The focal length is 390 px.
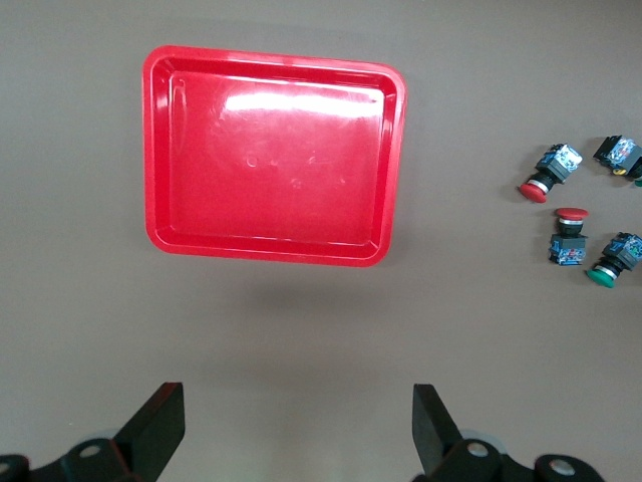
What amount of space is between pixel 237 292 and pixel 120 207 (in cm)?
20.2

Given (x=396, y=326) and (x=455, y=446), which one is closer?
(x=455, y=446)

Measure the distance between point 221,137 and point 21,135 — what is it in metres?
0.268

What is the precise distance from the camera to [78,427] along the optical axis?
620mm

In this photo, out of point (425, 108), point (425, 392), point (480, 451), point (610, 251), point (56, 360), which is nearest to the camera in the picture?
point (480, 451)

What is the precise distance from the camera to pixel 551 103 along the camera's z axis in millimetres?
522

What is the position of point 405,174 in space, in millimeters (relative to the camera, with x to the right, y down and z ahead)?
(113, -99, 540)

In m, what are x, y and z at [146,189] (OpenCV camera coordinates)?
(-0.233, -0.074, 0.510)

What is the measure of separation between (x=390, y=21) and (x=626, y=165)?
0.366 meters

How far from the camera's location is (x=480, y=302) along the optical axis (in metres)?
0.585

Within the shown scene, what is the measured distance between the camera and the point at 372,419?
625 millimetres

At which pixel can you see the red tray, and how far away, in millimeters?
(273,154), 529 millimeters

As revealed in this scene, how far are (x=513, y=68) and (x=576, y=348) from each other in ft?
1.419

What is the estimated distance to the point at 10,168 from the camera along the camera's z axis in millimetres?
528

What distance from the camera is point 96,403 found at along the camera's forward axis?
0.611 meters

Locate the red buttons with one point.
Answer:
[550, 173]

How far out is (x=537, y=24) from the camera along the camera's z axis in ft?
1.638

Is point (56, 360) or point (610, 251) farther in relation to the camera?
point (56, 360)

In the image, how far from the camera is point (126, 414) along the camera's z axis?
61.6 centimetres
